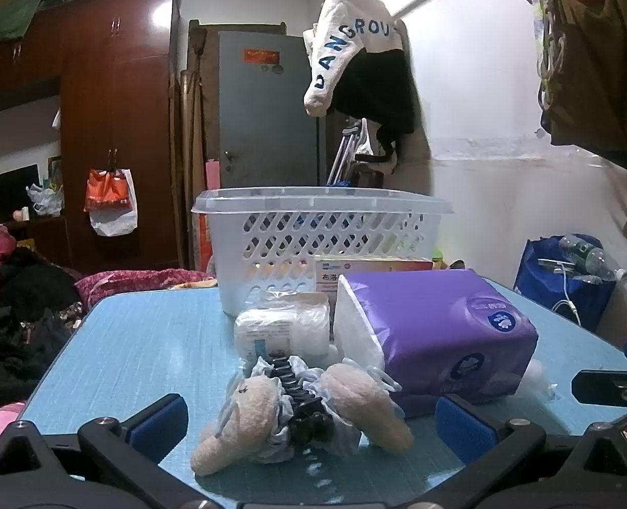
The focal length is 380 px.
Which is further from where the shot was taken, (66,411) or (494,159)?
(494,159)

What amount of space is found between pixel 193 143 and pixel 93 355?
2598 millimetres

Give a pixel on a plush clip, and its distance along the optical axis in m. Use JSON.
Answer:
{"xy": [296, 413], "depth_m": 0.169}

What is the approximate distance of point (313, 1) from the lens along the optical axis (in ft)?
8.594

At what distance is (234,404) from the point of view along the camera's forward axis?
16.5 centimetres

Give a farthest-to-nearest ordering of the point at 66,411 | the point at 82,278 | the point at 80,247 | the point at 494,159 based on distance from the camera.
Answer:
the point at 80,247 → the point at 82,278 → the point at 494,159 → the point at 66,411

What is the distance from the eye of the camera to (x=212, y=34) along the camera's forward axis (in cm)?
259.7

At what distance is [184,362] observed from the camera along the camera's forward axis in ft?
0.981

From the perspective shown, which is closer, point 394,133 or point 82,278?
point 82,278

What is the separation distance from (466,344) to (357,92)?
1.353 meters

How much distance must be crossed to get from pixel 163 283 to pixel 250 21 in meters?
2.486

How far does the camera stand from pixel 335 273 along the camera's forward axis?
37.1 cm

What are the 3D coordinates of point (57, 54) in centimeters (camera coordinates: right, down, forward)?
(-170.7, -145.6, 191.0)

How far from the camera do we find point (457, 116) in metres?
1.219

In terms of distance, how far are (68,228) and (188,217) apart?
0.859 m

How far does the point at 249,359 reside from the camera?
27.1 centimetres

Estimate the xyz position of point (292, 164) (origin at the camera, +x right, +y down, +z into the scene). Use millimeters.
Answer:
(-159, -685, 2853)

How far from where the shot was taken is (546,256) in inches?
31.12
